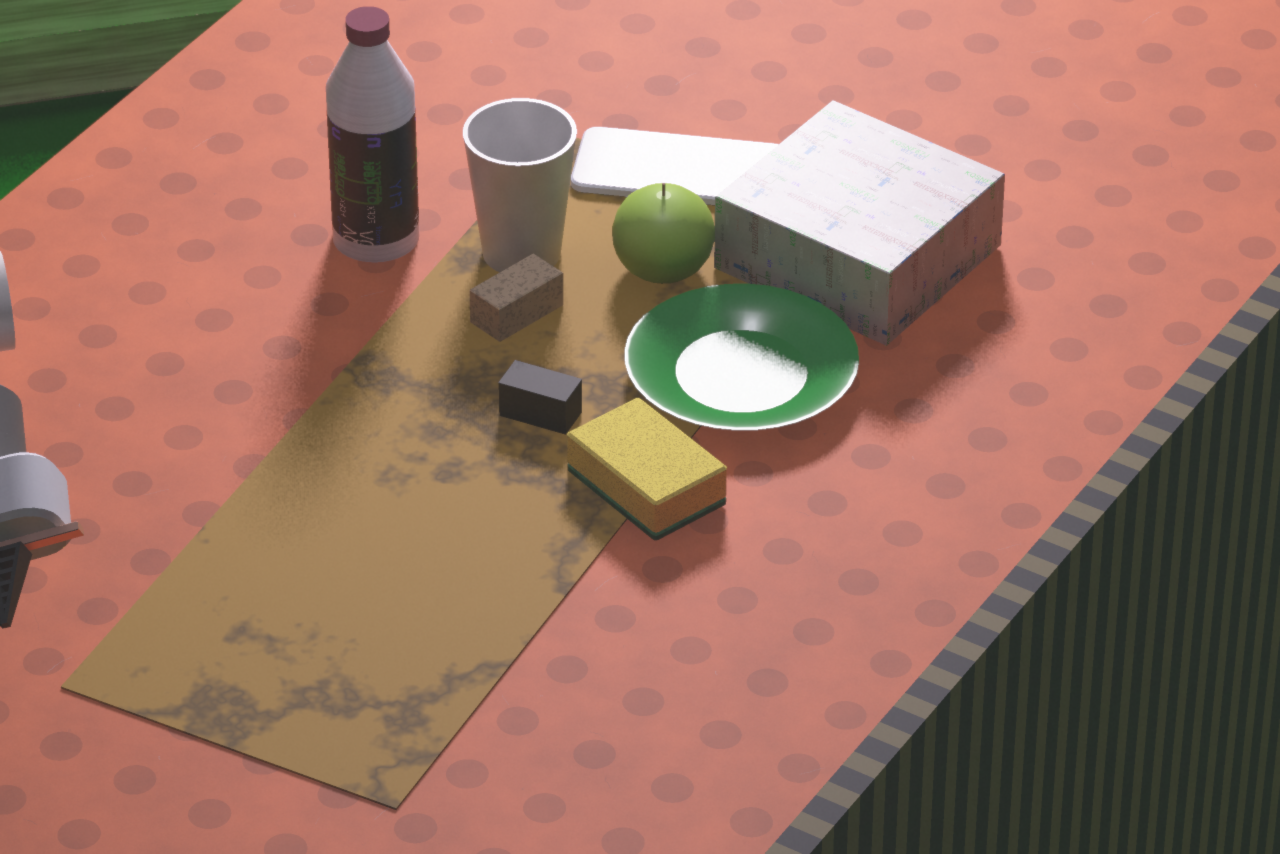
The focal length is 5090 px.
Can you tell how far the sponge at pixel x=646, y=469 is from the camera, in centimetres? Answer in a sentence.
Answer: Looking through the camera, the sponge at pixel x=646, y=469 is about 335 cm away.
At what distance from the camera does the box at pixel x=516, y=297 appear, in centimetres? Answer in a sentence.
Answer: From the lens, the box at pixel x=516, y=297 is about 349 cm away.
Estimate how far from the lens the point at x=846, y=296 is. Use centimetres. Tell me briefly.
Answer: The depth at the point at x=846, y=296 is 350 cm.
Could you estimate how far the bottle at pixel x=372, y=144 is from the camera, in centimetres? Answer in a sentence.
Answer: The bottle at pixel x=372, y=144 has a depth from the camera of 351 cm.
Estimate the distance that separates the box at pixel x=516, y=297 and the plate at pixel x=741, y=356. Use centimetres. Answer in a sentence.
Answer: Going straight from the box at pixel x=516, y=297 to the plate at pixel x=741, y=356 covers 16 cm.
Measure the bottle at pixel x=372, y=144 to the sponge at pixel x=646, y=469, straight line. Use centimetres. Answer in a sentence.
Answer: A string stretched from the bottle at pixel x=372, y=144 to the sponge at pixel x=646, y=469 would measure 34 cm.
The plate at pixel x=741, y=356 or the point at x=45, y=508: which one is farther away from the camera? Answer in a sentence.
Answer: Of the plate at pixel x=741, y=356 and the point at x=45, y=508, the one sitting further away is the plate at pixel x=741, y=356.
